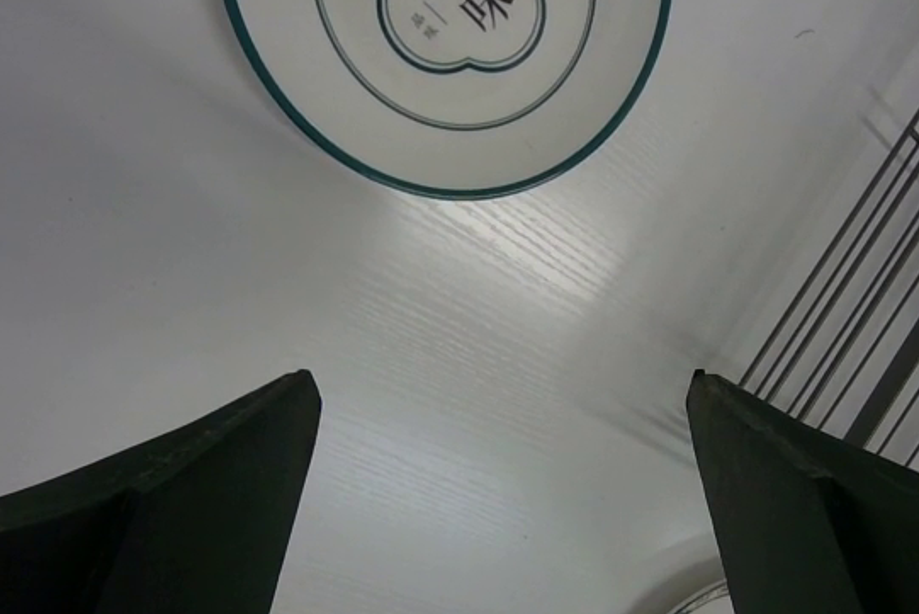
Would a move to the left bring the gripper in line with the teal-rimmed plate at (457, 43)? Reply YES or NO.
YES
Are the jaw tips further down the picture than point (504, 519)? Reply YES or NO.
NO
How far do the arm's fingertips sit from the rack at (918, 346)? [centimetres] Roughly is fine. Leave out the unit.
20
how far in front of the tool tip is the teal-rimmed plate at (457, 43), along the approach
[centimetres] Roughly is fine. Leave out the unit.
17
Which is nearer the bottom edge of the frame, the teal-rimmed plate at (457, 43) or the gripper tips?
the gripper tips
